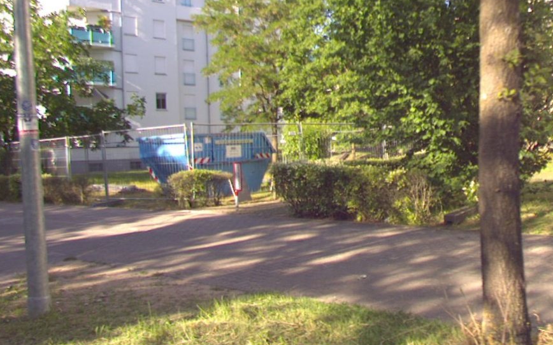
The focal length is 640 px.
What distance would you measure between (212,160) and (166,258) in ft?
29.8

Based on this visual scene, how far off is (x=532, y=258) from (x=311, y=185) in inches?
210

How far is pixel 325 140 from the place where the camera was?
63.4 feet

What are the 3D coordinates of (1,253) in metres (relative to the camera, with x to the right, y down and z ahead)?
(-4.24, 1.24, 10.77)

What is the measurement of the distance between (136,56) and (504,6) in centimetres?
4923

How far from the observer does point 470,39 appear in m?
10.1

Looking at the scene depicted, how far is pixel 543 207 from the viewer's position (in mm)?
10337

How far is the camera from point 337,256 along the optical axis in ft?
26.3

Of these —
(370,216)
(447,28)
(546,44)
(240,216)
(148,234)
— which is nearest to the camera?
(546,44)

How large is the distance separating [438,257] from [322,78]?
25.7 m

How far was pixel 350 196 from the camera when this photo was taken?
11135 mm

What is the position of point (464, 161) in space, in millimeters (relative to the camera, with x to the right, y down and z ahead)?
(3340, -191, 10921)

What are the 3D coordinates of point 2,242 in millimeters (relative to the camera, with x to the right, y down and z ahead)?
(-4792, 1206, 12217)

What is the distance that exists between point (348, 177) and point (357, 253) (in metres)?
2.81

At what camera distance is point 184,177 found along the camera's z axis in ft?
49.0

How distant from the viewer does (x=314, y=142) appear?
1885 centimetres

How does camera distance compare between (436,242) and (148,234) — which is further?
(148,234)

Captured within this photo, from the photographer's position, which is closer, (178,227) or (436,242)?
(436,242)

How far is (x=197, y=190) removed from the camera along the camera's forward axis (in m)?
15.1

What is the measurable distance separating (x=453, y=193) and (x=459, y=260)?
353 cm

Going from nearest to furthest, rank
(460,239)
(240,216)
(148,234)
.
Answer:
(460,239) → (148,234) → (240,216)

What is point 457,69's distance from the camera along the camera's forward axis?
10988mm

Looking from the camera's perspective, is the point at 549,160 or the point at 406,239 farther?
the point at 549,160
